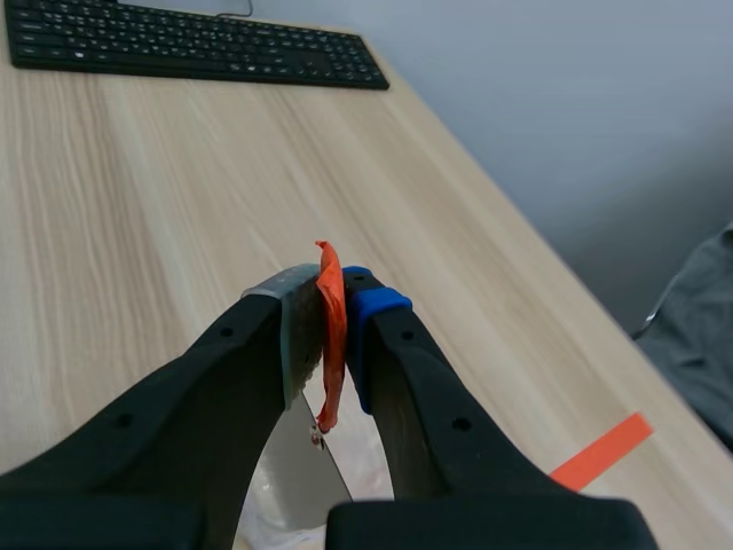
Measured from the camera, the keyboard seen at (x=195, y=45) is 0.50 m away.
Measured in 3D, the distance from pixel (x=475, y=315) to the keyboard seen at (x=195, y=45) is 0.43 m.
Pixel (x=187, y=22) is at a depth of 0.52 m.
The z-distance from the camera to pixel (x=475, y=315) is 0.40 m.
The distance from the camera to pixel (x=657, y=391) comes out to 0.42 m.
The distance between the lens and pixel (x=542, y=108) is 0.71 m.
Pixel (x=494, y=295) lies at roughly 0.43 m from the camera.
